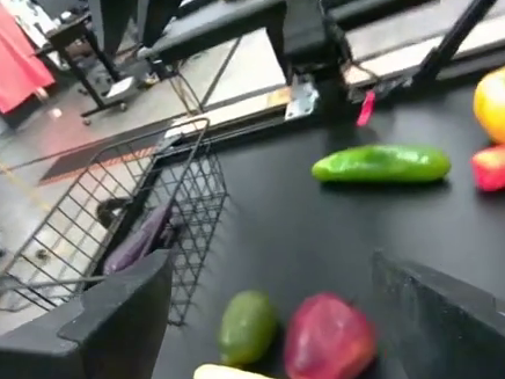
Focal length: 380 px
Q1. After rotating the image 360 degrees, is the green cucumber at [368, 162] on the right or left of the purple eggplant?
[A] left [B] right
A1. B

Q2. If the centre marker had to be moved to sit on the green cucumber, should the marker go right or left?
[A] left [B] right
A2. B

